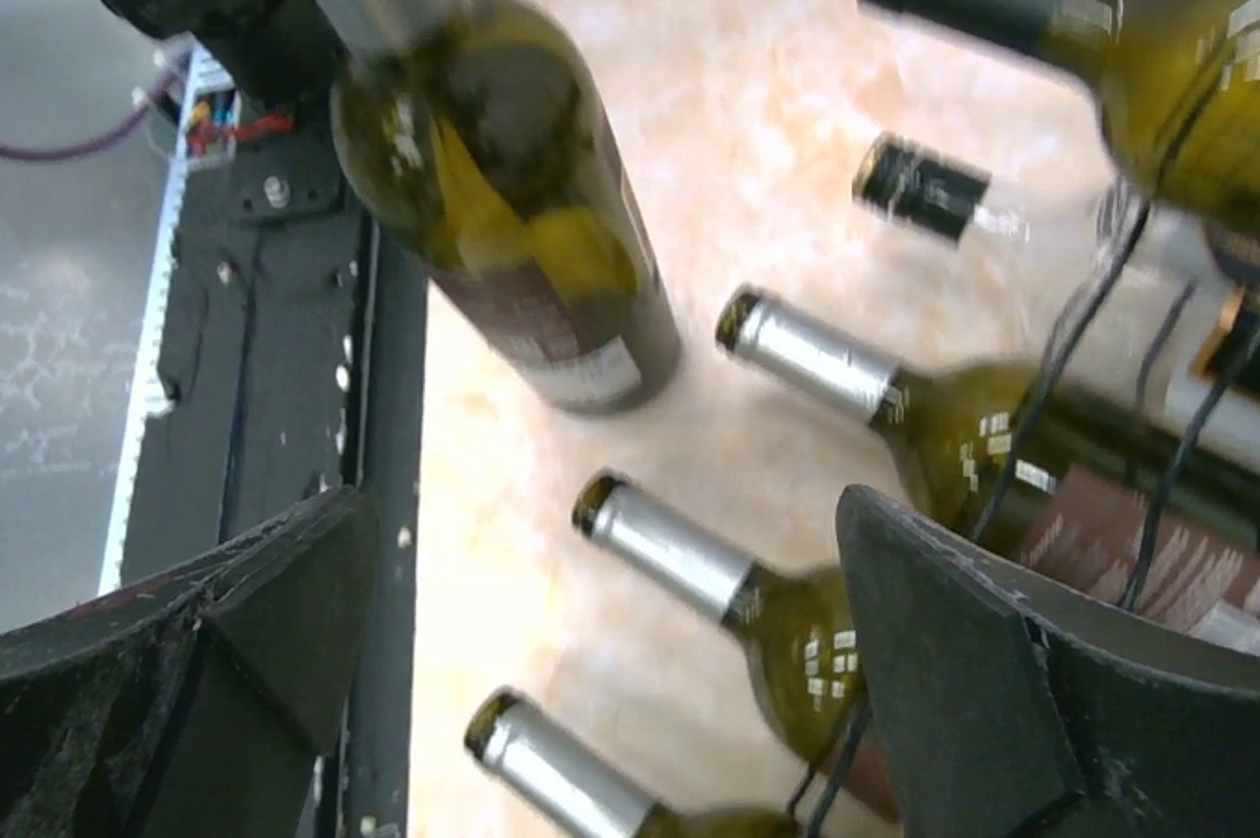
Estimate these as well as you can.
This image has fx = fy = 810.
Asked to hand over the left-hand one of the two as seen in the picture, which would you give, the black bottle cap @ (913,184) or the dark green wine bottle @ (520,744)? -> The dark green wine bottle
With the camera turning leftward, would whatever is at the centre of the current view leave the shot earlier or later than the black bottle cap @ (913,184)? -> Later
If you index the photo as a matrix with rows counted from the top, does the dark green wine bottle @ (520,744) sit in a later row than the black bottle cap @ (913,184)? -> Yes
